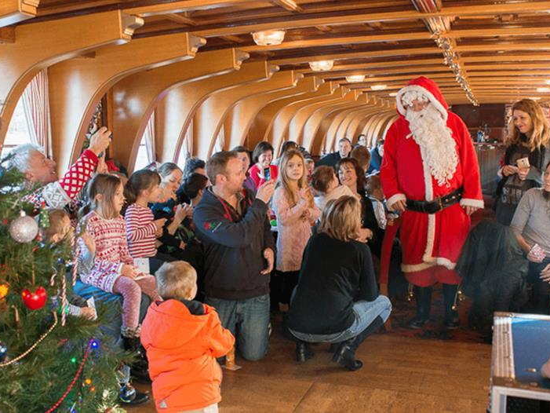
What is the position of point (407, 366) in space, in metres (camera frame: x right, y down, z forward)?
(0.79, 0.96, 4.11)

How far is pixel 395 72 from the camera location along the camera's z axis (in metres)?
9.72

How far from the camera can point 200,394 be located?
2.92 meters

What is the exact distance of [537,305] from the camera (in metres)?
4.48

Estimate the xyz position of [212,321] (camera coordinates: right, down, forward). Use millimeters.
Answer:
(-273, 499, 2946)

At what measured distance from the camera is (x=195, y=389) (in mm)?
2908

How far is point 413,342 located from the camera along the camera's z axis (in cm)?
462

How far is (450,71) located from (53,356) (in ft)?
28.0

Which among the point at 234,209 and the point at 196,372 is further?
the point at 234,209

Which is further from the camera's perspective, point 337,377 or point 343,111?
point 343,111

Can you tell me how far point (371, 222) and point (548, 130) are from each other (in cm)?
145

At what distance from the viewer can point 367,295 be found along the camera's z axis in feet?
13.4

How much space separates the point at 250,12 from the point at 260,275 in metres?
1.99

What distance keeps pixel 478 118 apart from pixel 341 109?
11.5 meters

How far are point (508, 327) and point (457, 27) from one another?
463cm

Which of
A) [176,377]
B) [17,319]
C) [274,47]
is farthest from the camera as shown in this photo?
[274,47]

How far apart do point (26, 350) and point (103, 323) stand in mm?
359

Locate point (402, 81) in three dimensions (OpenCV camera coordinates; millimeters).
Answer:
(2136, -2106, 11558)

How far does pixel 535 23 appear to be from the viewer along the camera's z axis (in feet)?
19.0

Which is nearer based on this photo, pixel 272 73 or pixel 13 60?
pixel 13 60

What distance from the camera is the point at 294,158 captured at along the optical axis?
15.5 feet

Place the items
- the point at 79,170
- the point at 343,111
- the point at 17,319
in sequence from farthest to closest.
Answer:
1. the point at 343,111
2. the point at 79,170
3. the point at 17,319

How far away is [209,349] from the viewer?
295 centimetres
